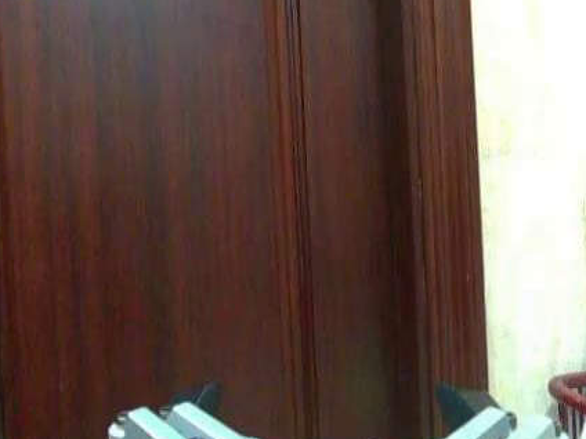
<question>Tell me the distance from the viewpoint to the spot at <292, 76>. Tell me briefly.</question>
<answer>Roughly 627 mm from the viewpoint.</answer>
<question>Tell me the distance from the viewpoint to the spot at <567, 245>. Tell me briefly.</question>
<answer>Roughly 524 mm from the viewpoint.</answer>
<question>Tell me the distance from the viewpoint to the spot at <319, 11>. Tell me briefly.</question>
<answer>Roughly 630 mm from the viewpoint.</answer>
<question>Tell me the distance from the viewpoint to the spot at <47, 227>. Tell me briefly.</question>
<answer>Roughly 612 mm from the viewpoint.</answer>
